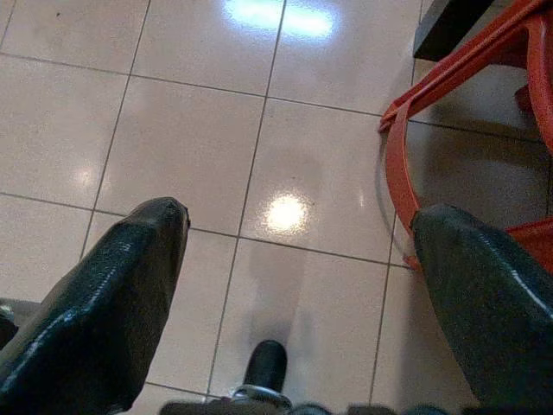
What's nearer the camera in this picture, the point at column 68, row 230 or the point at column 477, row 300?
the point at column 477, row 300

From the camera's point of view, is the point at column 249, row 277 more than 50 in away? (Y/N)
N

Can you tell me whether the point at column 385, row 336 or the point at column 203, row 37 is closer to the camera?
the point at column 385, row 336

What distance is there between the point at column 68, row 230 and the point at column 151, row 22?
18 in

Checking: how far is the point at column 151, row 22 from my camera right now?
30 in

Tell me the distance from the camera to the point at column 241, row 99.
29 in

